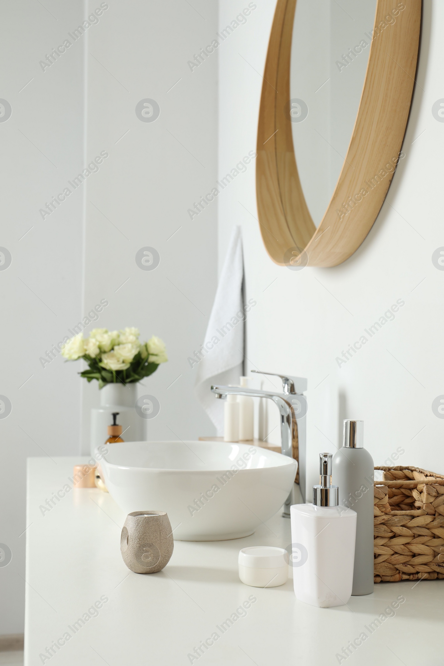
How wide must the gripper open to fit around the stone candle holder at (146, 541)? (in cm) 6.8cm
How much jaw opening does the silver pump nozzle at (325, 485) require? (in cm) roughly 2.8cm
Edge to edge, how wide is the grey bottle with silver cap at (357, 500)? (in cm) About 4.1cm, judging by the image.
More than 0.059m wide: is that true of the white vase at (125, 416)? yes
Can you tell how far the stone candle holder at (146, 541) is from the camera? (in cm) I'd estimate 115.9cm.
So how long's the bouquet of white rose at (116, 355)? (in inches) I'd guess 8.9in.
